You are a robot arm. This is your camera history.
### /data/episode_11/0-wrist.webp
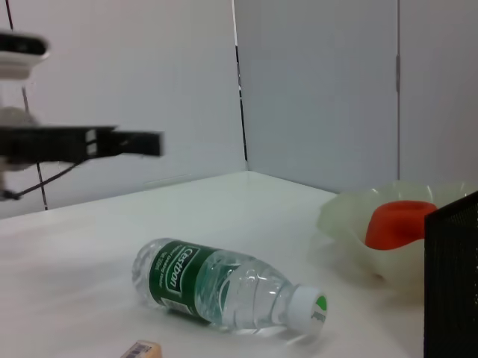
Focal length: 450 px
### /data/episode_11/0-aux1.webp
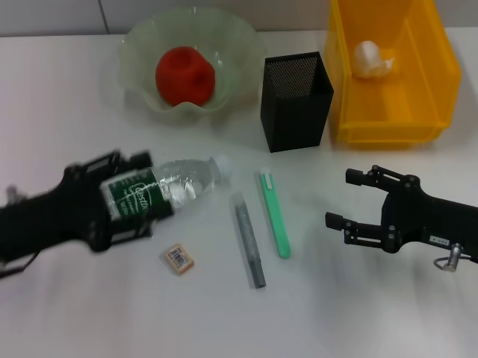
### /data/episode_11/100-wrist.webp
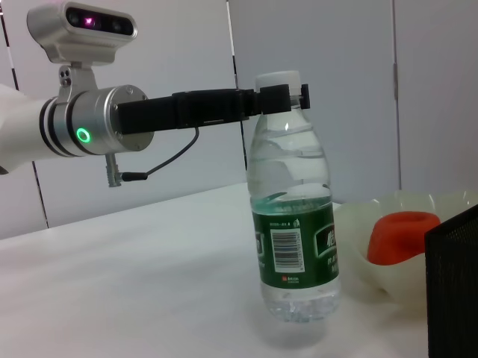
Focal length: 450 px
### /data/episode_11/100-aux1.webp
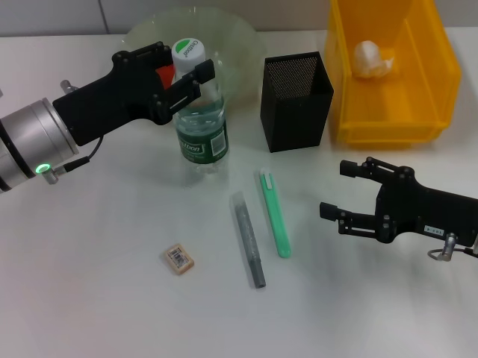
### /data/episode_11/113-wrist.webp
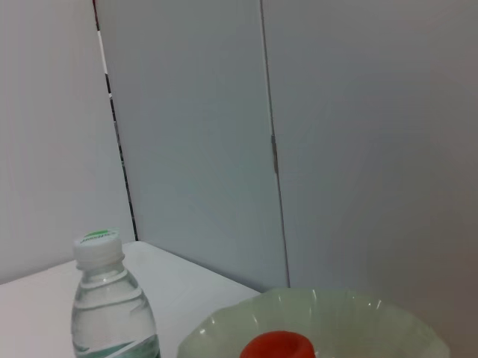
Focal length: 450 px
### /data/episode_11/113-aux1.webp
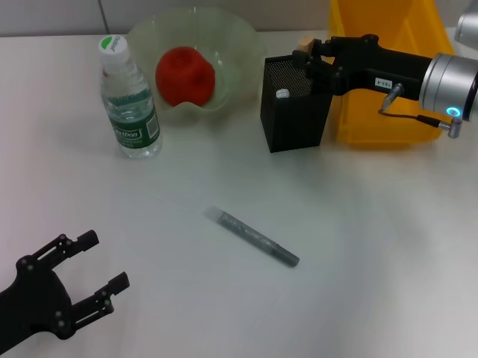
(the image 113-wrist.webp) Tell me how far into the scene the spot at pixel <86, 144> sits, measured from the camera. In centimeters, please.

~79.5 cm.

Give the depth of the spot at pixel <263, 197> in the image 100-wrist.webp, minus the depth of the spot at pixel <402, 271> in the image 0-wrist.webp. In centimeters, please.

-5.9 cm.

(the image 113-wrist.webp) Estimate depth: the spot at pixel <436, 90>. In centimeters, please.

~36.0 cm.

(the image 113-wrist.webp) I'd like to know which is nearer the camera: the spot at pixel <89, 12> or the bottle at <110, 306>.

The bottle at <110, 306>.

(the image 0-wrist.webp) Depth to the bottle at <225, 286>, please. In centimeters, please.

~35.2 cm.

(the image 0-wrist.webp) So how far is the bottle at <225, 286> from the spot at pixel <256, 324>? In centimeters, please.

~3.7 cm.

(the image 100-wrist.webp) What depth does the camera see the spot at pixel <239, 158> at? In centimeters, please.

~96.5 cm.

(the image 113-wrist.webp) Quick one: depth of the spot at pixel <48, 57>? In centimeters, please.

~74.2 cm.

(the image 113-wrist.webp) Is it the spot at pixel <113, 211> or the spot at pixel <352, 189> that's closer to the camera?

The spot at pixel <352, 189>.

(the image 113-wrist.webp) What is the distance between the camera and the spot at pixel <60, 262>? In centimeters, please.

~79.6 cm.

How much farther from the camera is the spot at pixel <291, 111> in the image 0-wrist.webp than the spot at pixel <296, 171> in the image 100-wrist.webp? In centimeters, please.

50.0 cm.

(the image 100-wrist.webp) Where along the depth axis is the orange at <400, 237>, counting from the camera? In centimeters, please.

~42.2 cm.

